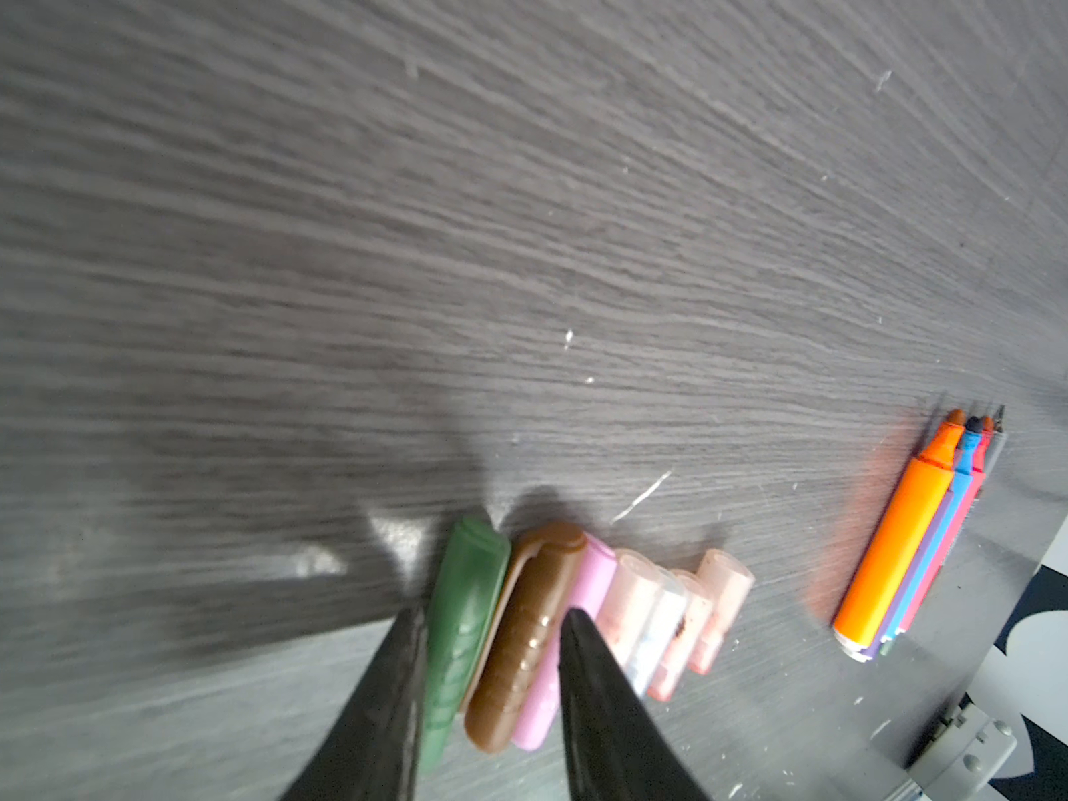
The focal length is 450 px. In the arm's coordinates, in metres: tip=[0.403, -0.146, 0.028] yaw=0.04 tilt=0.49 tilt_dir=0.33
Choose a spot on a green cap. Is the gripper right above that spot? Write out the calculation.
Green cap: pixel (464, 625)
Going straight down, the gripper lands at: (478, 629)
Offset right in the image ≈ -0.004 m
Offset up in the image ≈ 0.002 m
Image right, in the arm's axes = (cos(yaw), sin(yaw)) = (cos(0.04), sin(0.04)) = (0.999, 0.040)
Image up, in the arm's axes = (-sin(yaw), cos(yaw)) = (-0.040, 0.999)
Move = offset right * image right + offset up * image up = -0.004 * (0.999, 0.040) + 0.002 * (-0.040, 0.999) = (-0.004, 0.002) m
Goal = tip + move = (0.403, -0.146) + (-0.004, 0.002) = (0.399, -0.144) m
Length of the move = sqrt((-0.004)^2 + 0.002^2) = 0.004 m
Lined up (within 0.02 m)? 0.004 < 0.02, so yes
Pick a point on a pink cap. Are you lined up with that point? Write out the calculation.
Pink cap: pixel (589, 568)
Going straight down, the gripper lands at: (478, 629)
Offset right in the image ≈ 0.030 m
Offset up in the image ≈ 0.003 m
Image right, in the arm's axes = (cos(yaw), sin(yaw)) = (cos(0.04), sin(0.04)) = (0.999, 0.040)
Image up, in the arm's axes = (-sin(yaw), cos(yaw)) = (-0.040, 0.999)
Move = offset right * image right + offset up * image up = 0.030 * (0.999, 0.040) + 0.003 * (-0.040, 0.999) = (0.030, 0.004) m
Goal = tip + move = (0.403, -0.146) + (0.030, 0.004) = (0.433, -0.142) m
Length of the move = sqrt(0.030^2 + 0.004^2) = 0.030 m
Lined up (within 0.02 m)? 0.030 >= 0.02, so no
